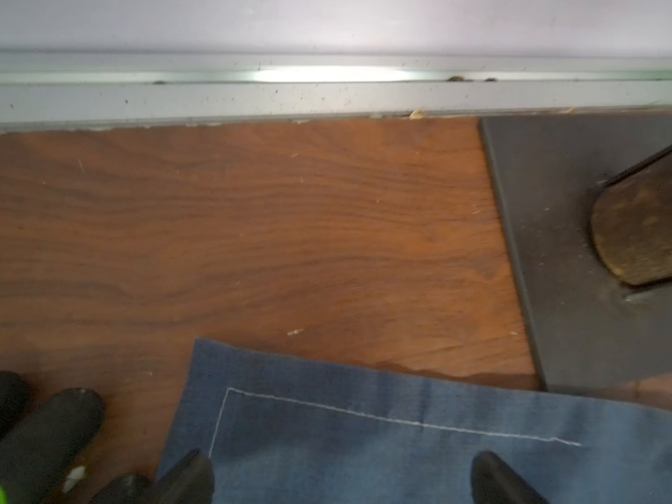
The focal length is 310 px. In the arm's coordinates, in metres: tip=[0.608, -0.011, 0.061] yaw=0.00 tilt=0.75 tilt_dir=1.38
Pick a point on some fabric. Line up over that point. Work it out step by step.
Fabric: at (338, 448)
Going straight down, the gripper lands at: (321, 421)
Offset right in the picture ≈ 0.007 m
Offset up in the picture ≈ -0.011 m
Picture right, in the arm's axes = (cos(yaw), sin(yaw)) = (cos(0.00), sin(0.00)) = (1.000, 0.000)
Picture up, in the arm's axes = (-sin(yaw), cos(yaw)) = (0.000, 1.000)
Move = offset right × picture right + offset up × picture up = 0.007 × (1.000, 0.000) + (-0.011) × (0.000, 1.000) = (0.007, -0.011) m
New position = tip + move = (0.608, -0.011) + (0.007, -0.011) = (0.615, -0.022) m
Length of the move = √(0.007² + (-0.011)²) = 0.013 m
Lined up before the move (within 0.02 m)? 0.013 < 0.02, so yes
